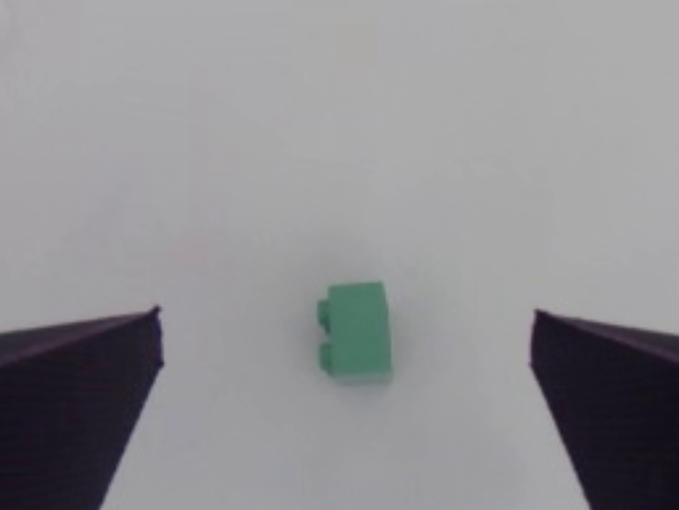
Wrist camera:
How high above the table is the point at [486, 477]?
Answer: Roughly 0.0in.
